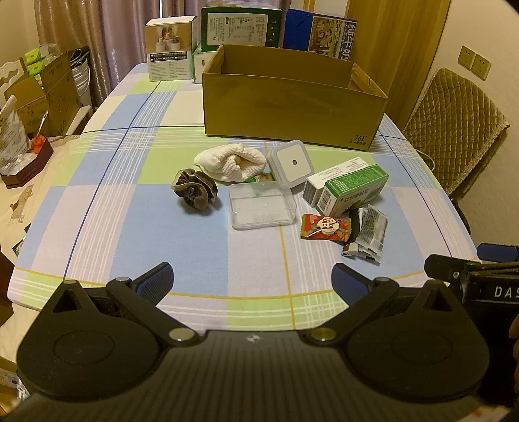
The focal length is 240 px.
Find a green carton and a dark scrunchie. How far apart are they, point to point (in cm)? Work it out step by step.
Green carton: at (351, 190), depth ≈ 30.3 cm
Dark scrunchie: at (194, 190), depth ≈ 29.8 cm
Gap across the image ≈ 20.4 cm
Depth gap = 30.3 - 29.8 = 0.5 cm
Straight-line distance = √(gap across the image² + depth gap²) = √(20.4² + 0.5²) = 20.4 cm
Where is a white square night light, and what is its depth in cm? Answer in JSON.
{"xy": [290, 160], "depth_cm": 35.2}
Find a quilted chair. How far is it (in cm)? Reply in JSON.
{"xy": [454, 123], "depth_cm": 66.6}
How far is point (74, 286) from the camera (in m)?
0.072
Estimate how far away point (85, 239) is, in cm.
27.7
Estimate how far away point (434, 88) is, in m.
0.725
